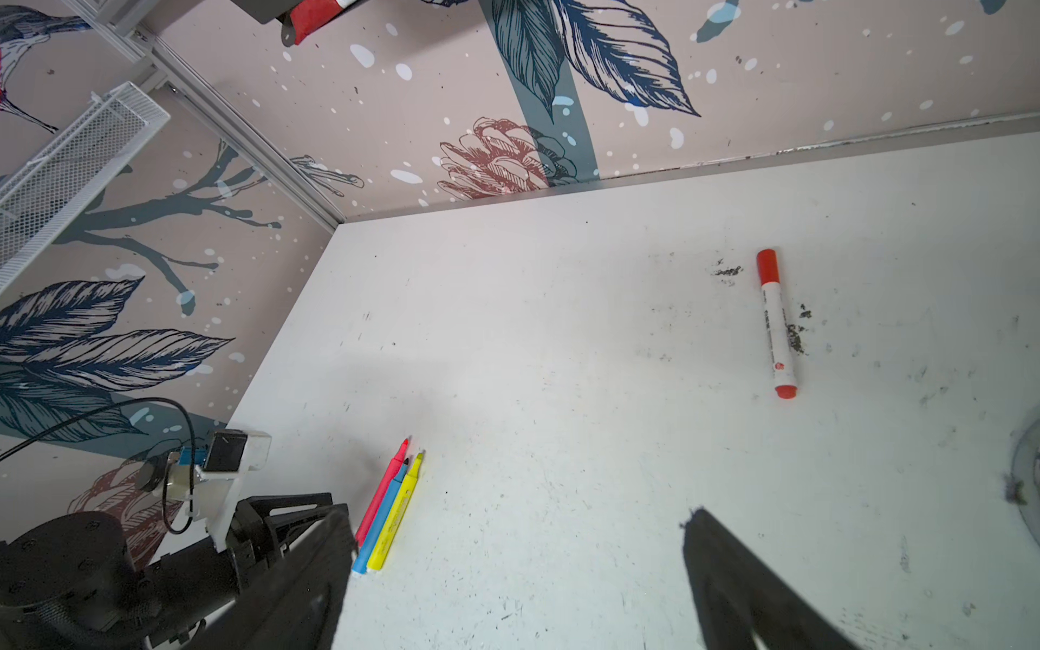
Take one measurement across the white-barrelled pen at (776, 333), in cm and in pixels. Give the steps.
True size ≈ 14.4 cm
Edges: (764, 249), (787, 398)
Size in pixels = sqrt((787 - 764)^2 + (398 - 249)^2) = 151 px
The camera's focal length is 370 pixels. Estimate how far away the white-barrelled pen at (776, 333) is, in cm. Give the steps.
Depth = focal length * true size / size in pixels = 370 * 14.4 / 151 = 35.3 cm
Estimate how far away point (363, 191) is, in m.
0.768
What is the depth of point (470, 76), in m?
0.505
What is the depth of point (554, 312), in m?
0.466
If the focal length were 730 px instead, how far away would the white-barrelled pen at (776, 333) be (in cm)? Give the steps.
Depth = focal length * true size / size in pixels = 730 * 14.4 / 151 = 69.6 cm
